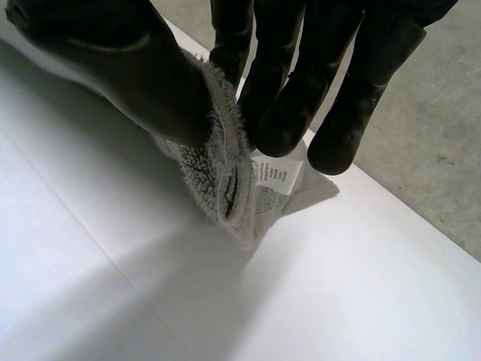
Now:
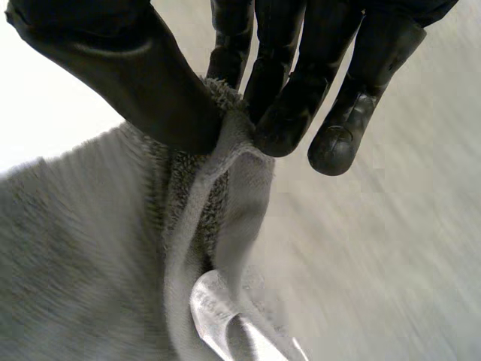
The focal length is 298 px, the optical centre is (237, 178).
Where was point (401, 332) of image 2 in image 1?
out of view
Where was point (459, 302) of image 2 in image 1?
out of view
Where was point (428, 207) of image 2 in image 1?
out of view
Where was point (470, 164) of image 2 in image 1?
out of view
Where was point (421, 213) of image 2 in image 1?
out of view
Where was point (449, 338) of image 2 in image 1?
out of view
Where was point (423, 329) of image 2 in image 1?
out of view
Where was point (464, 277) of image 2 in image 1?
out of view
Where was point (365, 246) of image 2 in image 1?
out of view
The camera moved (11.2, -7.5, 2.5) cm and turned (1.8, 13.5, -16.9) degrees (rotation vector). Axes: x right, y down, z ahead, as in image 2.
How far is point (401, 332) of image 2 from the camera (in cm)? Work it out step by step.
In image 1: out of view, so can't triangulate
Depth ≈ 52.9 cm
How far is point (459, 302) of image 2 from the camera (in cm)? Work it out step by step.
In image 1: out of view, so can't triangulate
Depth ≈ 49.3 cm
